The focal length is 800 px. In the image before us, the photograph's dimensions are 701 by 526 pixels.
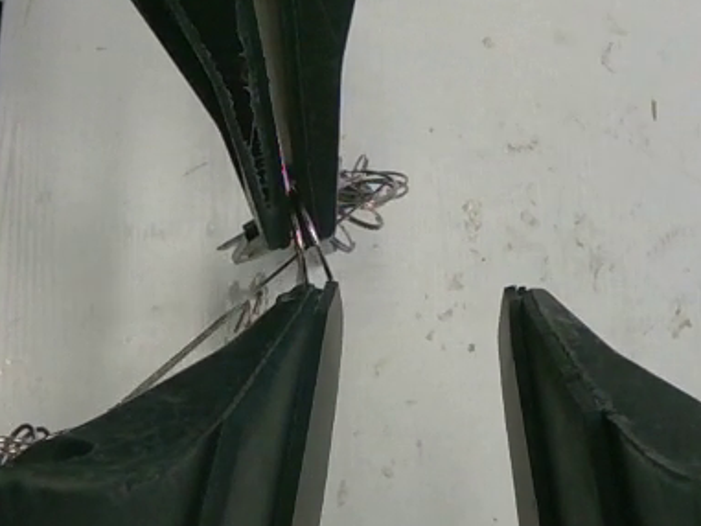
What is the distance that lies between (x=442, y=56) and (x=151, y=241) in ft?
0.586

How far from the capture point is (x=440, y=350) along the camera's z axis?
394 millimetres

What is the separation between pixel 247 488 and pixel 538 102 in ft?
1.256

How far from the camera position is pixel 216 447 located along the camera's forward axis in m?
0.078

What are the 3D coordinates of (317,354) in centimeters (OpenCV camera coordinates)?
(-0.5, 1.4, 13.0)

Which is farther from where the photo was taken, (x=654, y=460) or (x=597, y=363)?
(x=597, y=363)

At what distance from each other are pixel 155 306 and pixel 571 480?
11.76 inches

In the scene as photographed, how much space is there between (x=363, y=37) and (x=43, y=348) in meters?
0.211

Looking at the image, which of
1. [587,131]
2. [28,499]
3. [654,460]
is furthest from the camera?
[587,131]

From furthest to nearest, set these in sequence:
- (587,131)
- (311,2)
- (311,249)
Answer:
(587,131) > (311,249) > (311,2)

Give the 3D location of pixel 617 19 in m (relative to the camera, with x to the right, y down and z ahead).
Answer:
(0.160, -0.146, 0.456)

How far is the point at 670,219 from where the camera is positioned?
0.443m

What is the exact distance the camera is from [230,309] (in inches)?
14.59

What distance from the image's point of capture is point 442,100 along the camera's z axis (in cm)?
41.6

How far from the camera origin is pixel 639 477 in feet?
0.202

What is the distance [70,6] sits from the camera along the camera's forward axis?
1.225 feet

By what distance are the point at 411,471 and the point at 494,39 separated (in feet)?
0.762

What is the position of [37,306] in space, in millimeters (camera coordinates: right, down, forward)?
(-129, 17, 351)

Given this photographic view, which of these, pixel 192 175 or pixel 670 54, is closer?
pixel 192 175

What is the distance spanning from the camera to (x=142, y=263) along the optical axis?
0.364 m

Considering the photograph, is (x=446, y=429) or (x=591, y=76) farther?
(x=591, y=76)

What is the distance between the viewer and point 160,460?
71 mm

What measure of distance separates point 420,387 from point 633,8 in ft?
0.867
